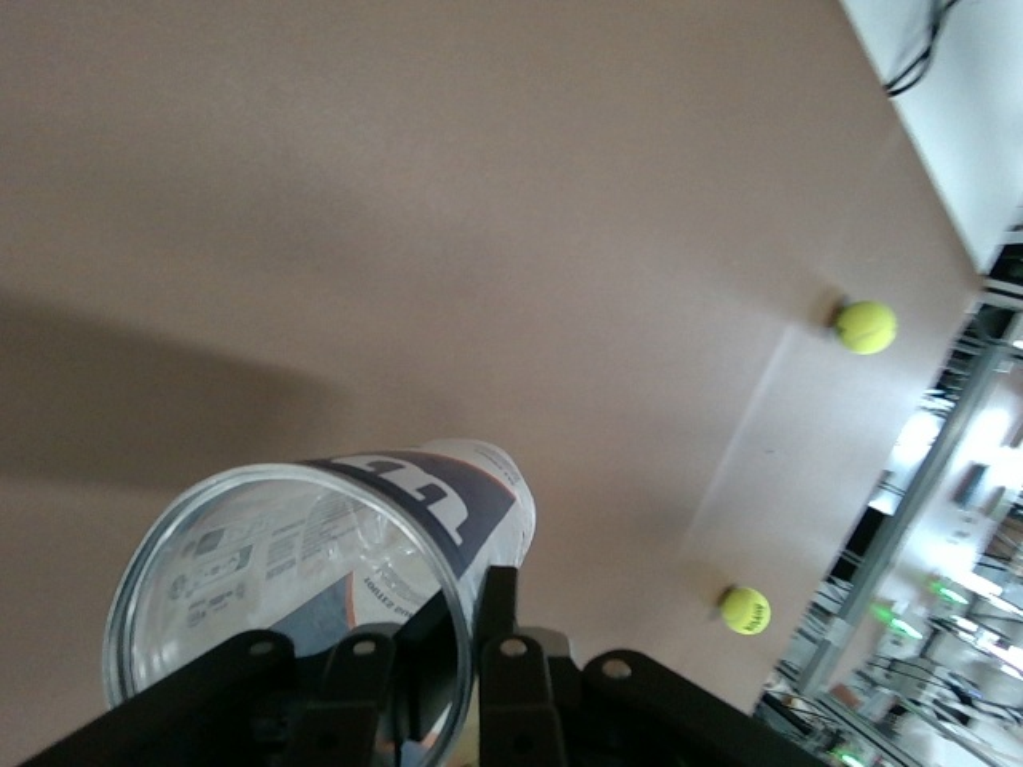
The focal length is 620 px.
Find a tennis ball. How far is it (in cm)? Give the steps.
Location: (865, 326)
Endpoints: (865, 302), (865, 353)
Span in pixels = 353 − 302 = 51 px
Actual span ≈ 6.7 cm
Depth = focal length × actual span / span in pixels = 620 × 6.7 / 51 = 81.5 cm
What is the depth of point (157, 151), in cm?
25.2
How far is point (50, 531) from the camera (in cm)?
28.5
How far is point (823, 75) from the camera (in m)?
0.560
